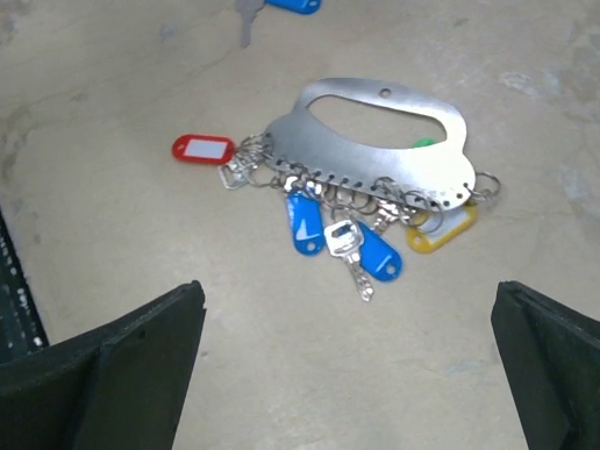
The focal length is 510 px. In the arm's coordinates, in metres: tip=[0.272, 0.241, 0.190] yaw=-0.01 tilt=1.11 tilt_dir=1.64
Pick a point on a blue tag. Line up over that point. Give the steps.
Blue tag: pixel (301, 206)
Spot straight below the gripper: (398, 312)
Gap right in the picture ≈ -0.064 m
Gap up in the picture ≈ 0.070 m
Picture right, in the arm's axes = (cos(yaw), sin(yaw)) = (cos(-0.01), sin(-0.01)) = (1.000, -0.010)
Picture up, in the arm's axes = (-sin(yaw), cos(yaw)) = (0.010, 1.000)
Move = gap right · picture right + gap up · picture up = -0.064 · (1.000, -0.010) + 0.070 · (0.010, 1.000) = (-0.063, 0.071) m
Goal = tip + move = (0.272, 0.241) + (-0.063, 0.071) = (0.209, 0.312) m
Distance to move = √((-0.063)² + 0.071²) = 0.095 m
Lined up before the move (within 0.02 m)? 0.095 ≥ 0.02, so no
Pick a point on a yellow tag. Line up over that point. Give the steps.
Yellow tag: pixel (462, 216)
Spot straight below the gripper: (398, 312)
Gap right in the picture ≈ 0.042 m
Gap up in the picture ≈ 0.059 m
Picture right, in the arm's axes = (cos(yaw), sin(yaw)) = (cos(-0.01), sin(-0.01)) = (1.000, -0.010)
Picture up, in the arm's axes = (-sin(yaw), cos(yaw)) = (0.010, 1.000)
Move = gap right · picture right + gap up · picture up = 0.042 · (1.000, -0.010) + 0.059 · (0.010, 1.000) = (0.043, 0.059) m
Goal = tip + move = (0.272, 0.241) + (0.043, 0.059) = (0.315, 0.300) m
Distance to move = √(0.043² + 0.059²) = 0.073 m
Lined up before the move (within 0.02 m)? 0.073 ≥ 0.02, so no
